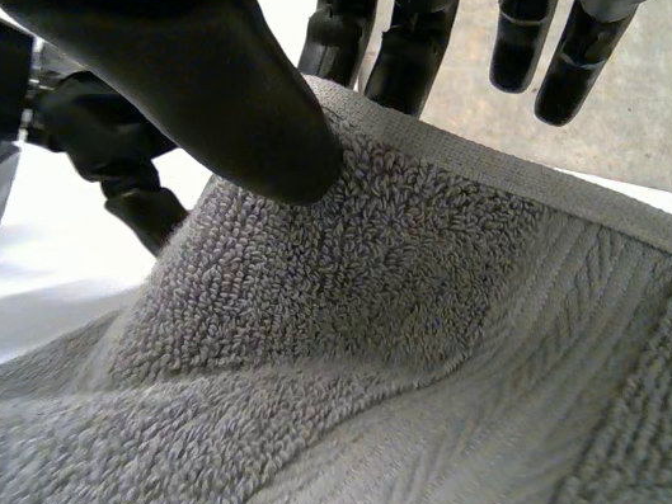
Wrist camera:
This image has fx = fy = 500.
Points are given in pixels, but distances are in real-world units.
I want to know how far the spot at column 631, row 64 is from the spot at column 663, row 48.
I get 3.6 cm.
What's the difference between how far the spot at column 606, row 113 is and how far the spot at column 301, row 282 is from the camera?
Around 48.2 cm deeper.
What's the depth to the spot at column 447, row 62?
Maybe 76.6 cm.
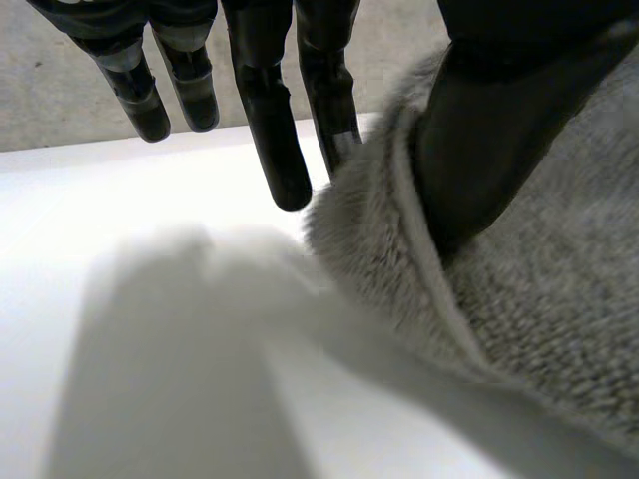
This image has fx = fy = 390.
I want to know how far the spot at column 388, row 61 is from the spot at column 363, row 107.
I get 8.8 cm.
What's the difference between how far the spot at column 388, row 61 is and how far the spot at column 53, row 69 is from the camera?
Around 18.7 cm deeper.
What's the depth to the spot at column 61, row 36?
Maybe 48.2 cm.
